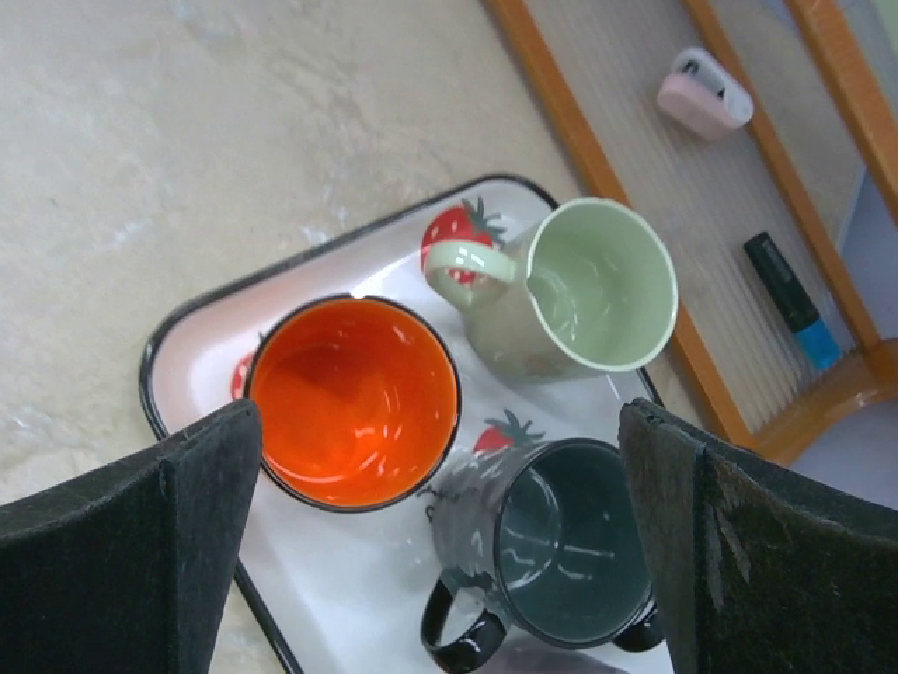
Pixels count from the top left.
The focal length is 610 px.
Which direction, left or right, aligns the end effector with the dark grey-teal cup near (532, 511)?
right

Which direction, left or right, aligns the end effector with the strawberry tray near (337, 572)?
left

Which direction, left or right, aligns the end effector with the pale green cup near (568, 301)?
right

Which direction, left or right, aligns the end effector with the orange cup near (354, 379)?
left

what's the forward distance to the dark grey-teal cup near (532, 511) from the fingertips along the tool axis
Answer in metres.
0.066 m

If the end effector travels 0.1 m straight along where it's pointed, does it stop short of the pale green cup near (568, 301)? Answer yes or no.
yes

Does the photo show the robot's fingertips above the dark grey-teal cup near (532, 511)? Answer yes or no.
yes

